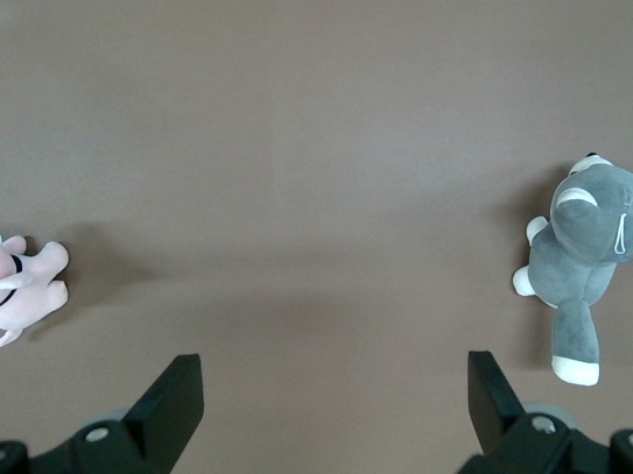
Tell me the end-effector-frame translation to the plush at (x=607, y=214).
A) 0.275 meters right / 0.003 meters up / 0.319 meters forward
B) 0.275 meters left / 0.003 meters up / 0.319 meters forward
A
